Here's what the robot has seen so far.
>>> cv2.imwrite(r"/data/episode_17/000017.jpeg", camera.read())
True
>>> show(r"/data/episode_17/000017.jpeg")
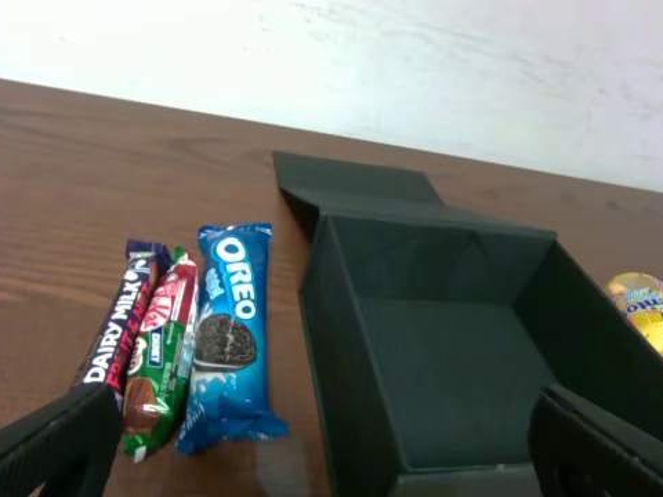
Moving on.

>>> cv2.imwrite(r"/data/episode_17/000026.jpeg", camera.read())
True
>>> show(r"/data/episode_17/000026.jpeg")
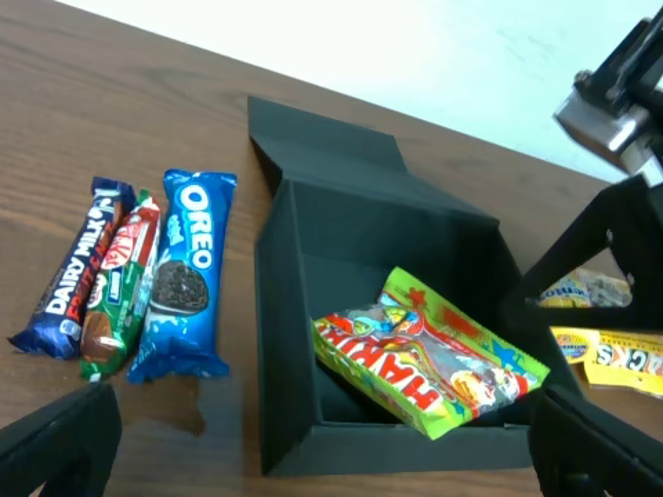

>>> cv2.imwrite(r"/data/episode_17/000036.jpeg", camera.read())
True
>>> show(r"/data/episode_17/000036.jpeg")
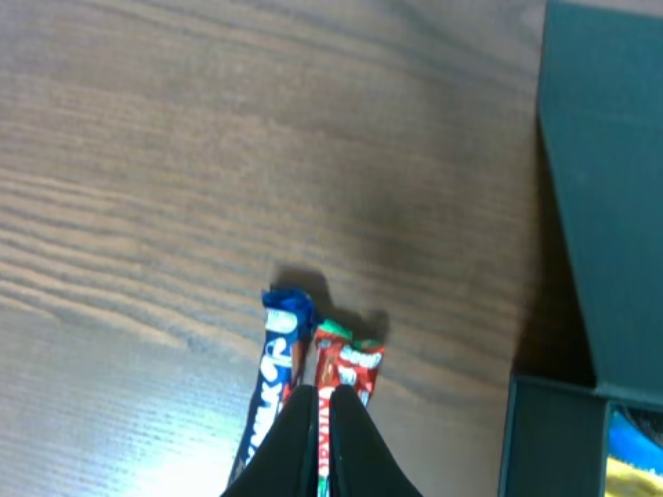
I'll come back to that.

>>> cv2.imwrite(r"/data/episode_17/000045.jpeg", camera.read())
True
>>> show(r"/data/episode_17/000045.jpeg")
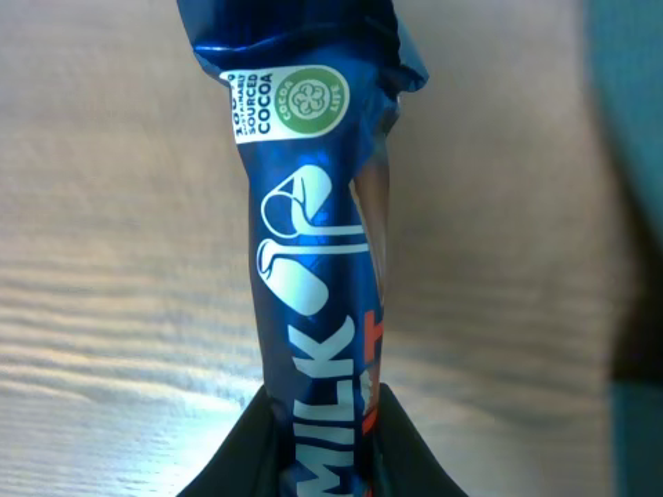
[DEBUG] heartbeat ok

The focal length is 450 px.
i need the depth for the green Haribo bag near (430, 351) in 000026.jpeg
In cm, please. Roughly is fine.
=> About 31 cm
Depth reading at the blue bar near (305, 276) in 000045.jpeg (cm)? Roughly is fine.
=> About 7 cm
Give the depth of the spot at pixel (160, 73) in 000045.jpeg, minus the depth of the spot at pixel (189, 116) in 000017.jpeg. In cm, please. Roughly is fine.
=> -31 cm
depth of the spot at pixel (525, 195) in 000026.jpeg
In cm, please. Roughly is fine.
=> About 65 cm
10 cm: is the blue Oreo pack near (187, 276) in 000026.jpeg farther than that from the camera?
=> Yes
